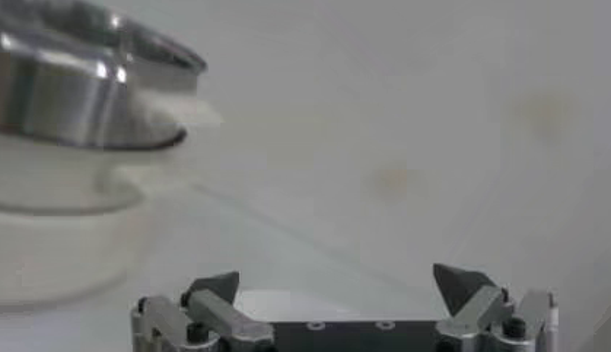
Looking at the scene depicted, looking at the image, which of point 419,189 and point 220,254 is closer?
point 220,254

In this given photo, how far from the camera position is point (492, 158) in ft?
2.099

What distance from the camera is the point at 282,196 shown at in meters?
0.726

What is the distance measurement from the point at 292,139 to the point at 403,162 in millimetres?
165

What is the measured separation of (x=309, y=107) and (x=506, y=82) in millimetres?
270

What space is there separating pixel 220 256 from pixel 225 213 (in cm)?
9.4

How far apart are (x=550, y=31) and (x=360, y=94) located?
0.841 feet

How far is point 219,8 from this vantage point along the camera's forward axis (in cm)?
68.2

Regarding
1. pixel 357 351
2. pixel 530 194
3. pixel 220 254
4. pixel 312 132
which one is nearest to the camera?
pixel 357 351

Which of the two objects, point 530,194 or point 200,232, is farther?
point 530,194

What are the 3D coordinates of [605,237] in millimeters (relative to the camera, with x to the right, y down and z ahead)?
(392, 80, 615)

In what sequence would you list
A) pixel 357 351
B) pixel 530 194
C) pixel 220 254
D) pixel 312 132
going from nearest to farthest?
1. pixel 357 351
2. pixel 220 254
3. pixel 530 194
4. pixel 312 132

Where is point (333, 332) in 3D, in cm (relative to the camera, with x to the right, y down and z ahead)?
(0.9, 5.3, 16.4)

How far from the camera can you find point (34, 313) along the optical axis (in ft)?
1.148

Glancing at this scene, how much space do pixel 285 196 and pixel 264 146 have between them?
0.080 meters

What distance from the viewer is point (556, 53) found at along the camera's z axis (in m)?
0.600

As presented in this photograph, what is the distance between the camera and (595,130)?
601 mm

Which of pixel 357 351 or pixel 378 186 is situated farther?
pixel 378 186

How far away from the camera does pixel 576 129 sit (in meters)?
0.606

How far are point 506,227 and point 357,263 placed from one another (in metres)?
0.214

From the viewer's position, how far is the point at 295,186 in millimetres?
719

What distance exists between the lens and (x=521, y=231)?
0.643m

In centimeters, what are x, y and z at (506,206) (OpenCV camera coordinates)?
(27.2, 4.1, 64.3)
